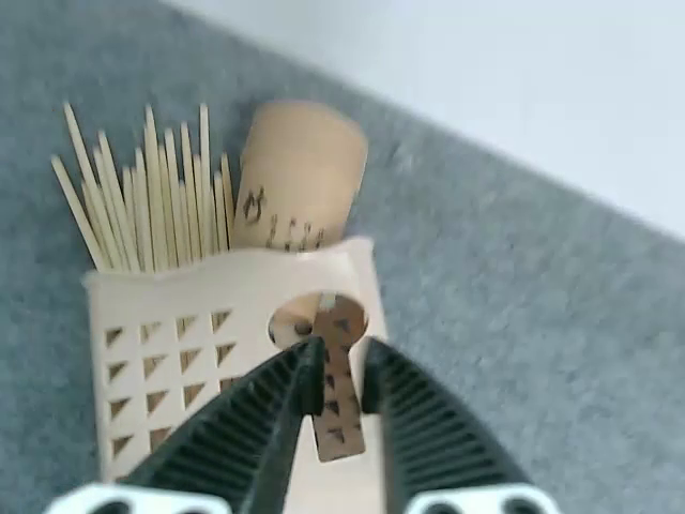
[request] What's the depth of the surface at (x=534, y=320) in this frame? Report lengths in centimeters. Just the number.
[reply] 34.2
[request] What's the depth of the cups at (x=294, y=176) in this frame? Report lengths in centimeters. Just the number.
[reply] 27.3
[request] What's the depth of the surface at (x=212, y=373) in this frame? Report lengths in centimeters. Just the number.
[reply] 22.2
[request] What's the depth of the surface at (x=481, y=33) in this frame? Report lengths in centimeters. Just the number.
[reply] 30.8
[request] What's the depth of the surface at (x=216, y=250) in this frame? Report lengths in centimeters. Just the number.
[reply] 31.5
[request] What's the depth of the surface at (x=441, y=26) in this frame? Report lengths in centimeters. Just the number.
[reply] 31.4
